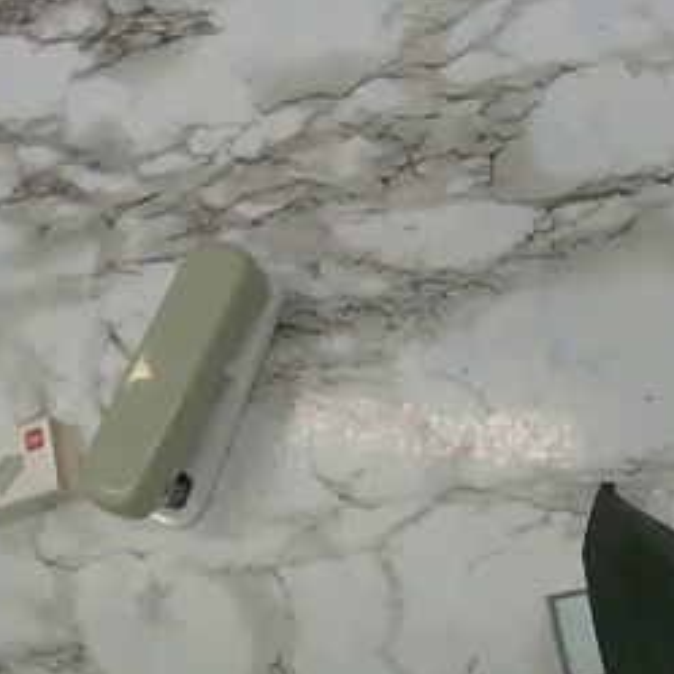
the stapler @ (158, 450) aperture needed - 4.5 cm.
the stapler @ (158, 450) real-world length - 10.1 cm.
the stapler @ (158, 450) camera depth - 36.8 cm.
